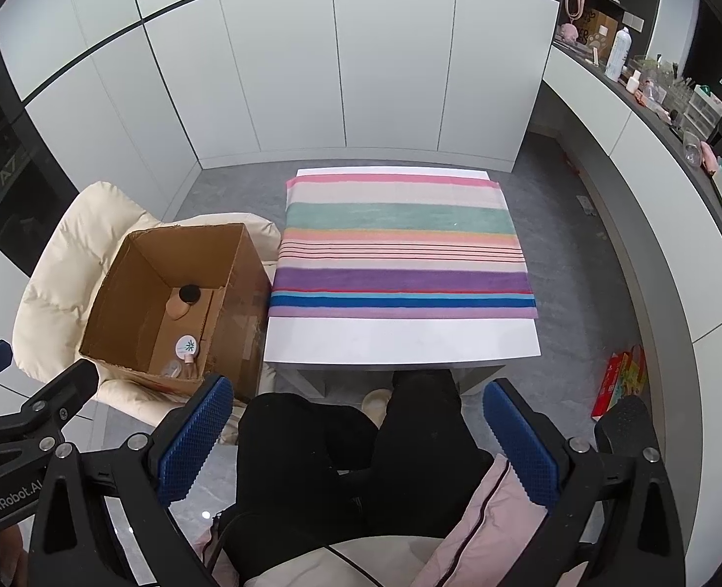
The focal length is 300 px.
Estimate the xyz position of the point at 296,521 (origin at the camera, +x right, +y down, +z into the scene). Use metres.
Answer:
(-0.078, 0.281, 0.291)

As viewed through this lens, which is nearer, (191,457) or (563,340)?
(191,457)

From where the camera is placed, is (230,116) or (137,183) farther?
(230,116)

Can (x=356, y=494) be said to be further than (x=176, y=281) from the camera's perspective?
No

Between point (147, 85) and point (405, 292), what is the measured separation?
1501 millimetres

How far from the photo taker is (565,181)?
144.4 centimetres

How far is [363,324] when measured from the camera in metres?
0.578

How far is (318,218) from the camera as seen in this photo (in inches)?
27.85

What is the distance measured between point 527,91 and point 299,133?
3.754 ft

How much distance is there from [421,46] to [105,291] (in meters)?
1.343

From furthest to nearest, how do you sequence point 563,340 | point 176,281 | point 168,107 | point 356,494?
1. point 168,107
2. point 563,340
3. point 176,281
4. point 356,494

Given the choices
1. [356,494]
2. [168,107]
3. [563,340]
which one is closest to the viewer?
[356,494]

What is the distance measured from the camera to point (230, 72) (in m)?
1.033

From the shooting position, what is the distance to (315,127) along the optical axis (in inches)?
52.73

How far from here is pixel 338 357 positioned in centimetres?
54.9

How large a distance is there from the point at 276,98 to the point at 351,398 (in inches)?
52.47

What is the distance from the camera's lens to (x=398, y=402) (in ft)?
1.526

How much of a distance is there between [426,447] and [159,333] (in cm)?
63.1

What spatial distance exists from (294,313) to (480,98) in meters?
1.258

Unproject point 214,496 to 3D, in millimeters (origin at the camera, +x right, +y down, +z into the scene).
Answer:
(-492, 689, 769)

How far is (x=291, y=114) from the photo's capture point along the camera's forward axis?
1.271m

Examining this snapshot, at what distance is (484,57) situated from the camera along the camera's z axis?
0.916 meters

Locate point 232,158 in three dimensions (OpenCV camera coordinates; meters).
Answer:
(-0.736, -0.777, 1.510)
